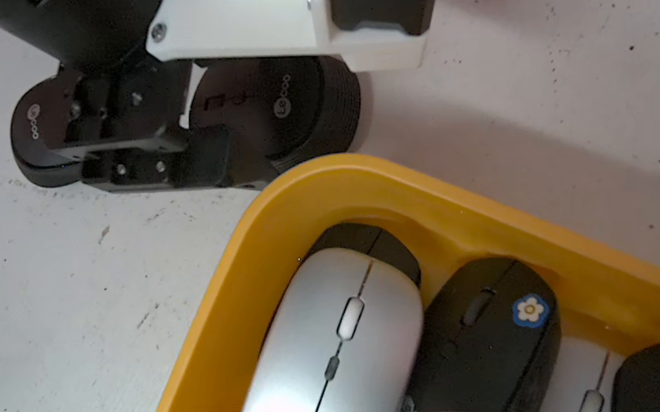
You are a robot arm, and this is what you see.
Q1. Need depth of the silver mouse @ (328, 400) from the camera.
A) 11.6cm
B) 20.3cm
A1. B

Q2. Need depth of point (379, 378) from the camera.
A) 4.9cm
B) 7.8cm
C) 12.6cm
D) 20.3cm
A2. D

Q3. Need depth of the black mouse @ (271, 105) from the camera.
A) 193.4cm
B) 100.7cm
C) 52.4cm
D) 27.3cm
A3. D

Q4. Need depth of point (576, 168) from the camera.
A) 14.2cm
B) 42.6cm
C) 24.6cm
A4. C

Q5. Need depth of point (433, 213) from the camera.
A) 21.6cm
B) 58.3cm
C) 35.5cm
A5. A

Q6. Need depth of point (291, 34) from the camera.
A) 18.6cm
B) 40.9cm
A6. A

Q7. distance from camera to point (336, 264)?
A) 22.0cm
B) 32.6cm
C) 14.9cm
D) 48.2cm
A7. A

